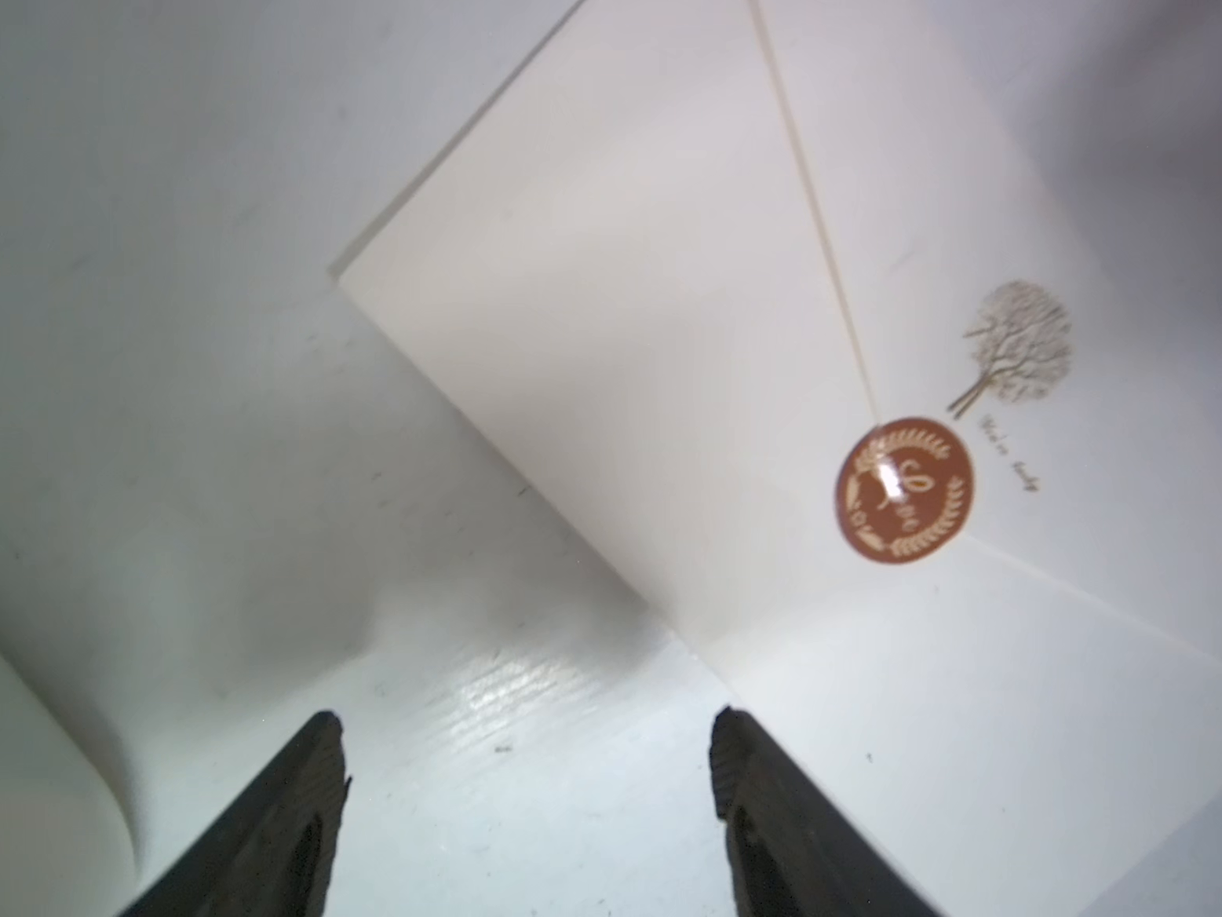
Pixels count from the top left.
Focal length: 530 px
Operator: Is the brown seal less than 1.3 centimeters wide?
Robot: no
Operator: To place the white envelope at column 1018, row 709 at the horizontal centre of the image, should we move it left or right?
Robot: left
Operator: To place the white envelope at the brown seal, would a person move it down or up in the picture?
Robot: up
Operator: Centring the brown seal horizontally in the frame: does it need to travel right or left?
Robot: left
